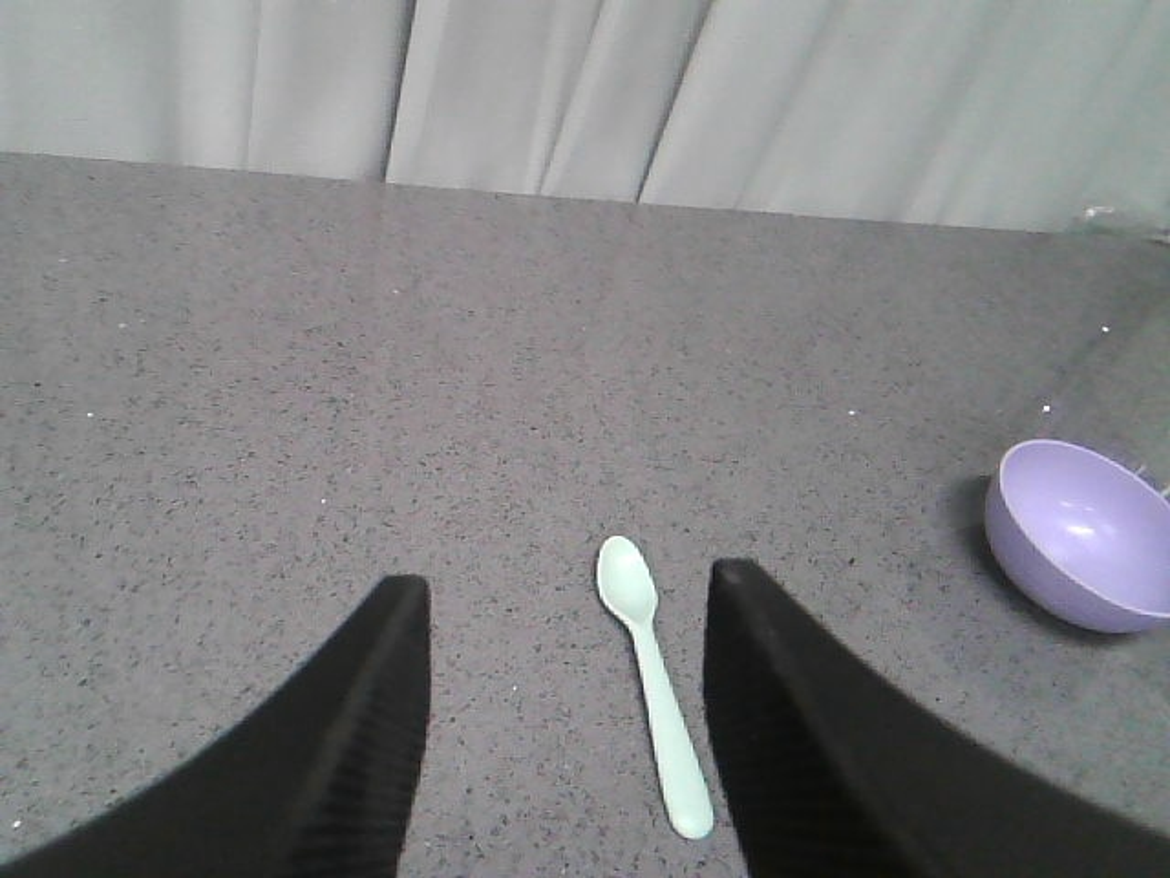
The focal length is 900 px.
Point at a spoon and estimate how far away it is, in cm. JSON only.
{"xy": [624, 575], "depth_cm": 49.7}
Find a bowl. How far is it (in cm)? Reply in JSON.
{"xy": [1079, 531], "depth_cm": 61.2}
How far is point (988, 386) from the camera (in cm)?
74.1
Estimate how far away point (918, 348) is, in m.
0.758
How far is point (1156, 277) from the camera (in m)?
0.968
